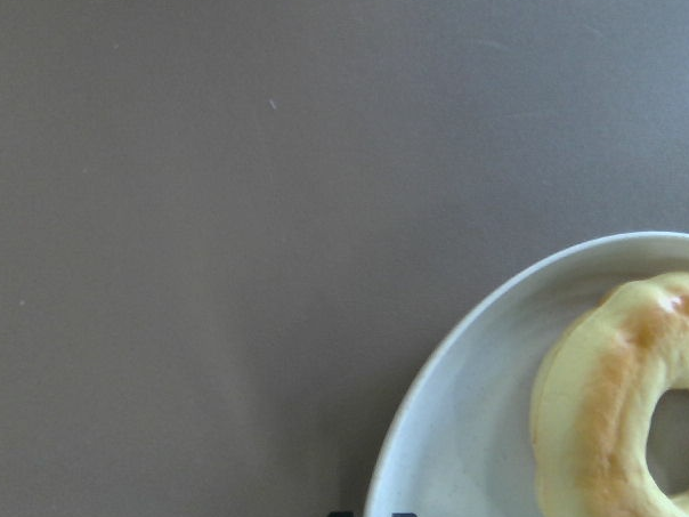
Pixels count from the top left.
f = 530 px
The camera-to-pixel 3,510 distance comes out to 0.148 m.
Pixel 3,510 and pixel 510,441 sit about 0.153 m from each other.
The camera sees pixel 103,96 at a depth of 0.165 m.
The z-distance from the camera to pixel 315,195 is 0.175 m.
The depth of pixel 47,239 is 0.157 m.
